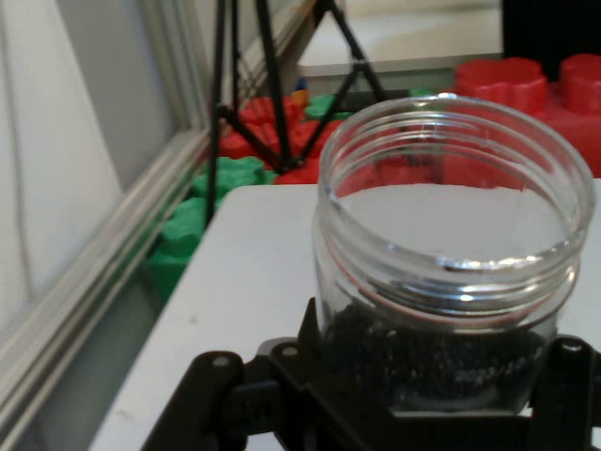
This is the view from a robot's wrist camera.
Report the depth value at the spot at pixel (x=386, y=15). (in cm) 155.8 cm
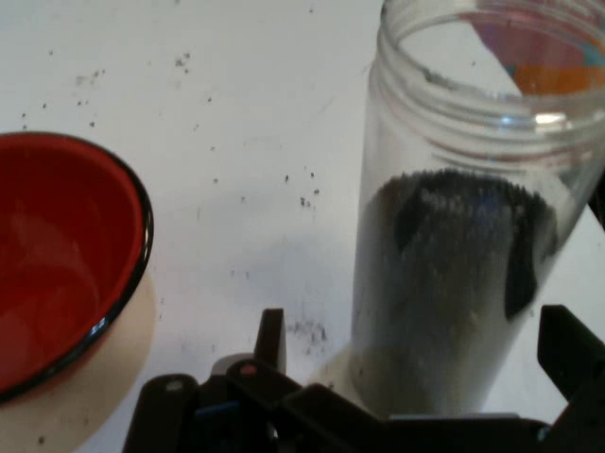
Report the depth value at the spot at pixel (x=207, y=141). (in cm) 38.2 cm
